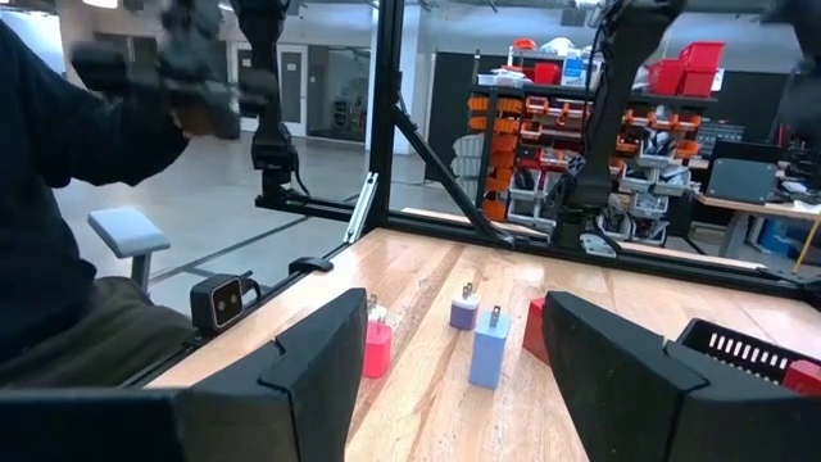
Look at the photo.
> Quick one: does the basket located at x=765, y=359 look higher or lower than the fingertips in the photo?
Lower
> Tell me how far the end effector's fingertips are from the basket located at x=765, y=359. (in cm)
44.8 cm
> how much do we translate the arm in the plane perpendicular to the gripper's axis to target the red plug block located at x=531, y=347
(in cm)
Right: 11.8 cm, then down: 21.7 cm
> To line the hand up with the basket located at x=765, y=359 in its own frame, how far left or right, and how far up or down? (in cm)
Right: 32.9 cm, then down: 19.8 cm
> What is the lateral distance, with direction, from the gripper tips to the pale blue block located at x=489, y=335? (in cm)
Right: 5.9 cm
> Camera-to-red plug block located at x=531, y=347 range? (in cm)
44.7 cm
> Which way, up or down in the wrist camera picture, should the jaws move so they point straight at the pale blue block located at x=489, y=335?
Down
